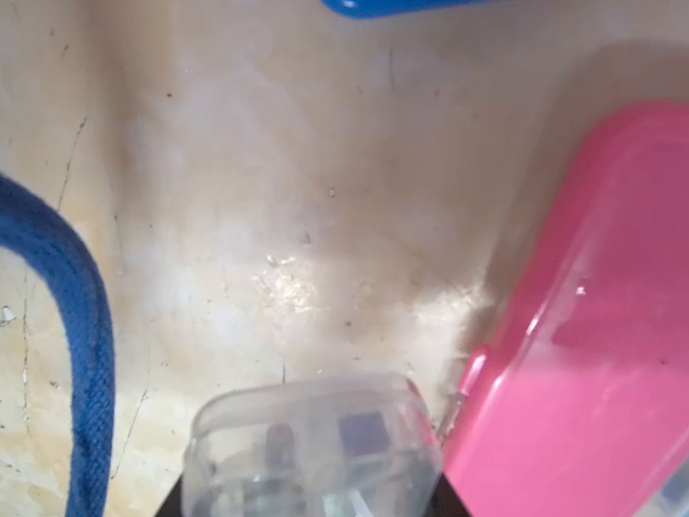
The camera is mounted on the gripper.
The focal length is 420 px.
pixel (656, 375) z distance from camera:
11.6 centimeters
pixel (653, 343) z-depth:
11.3 centimeters
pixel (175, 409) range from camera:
15.9 centimeters
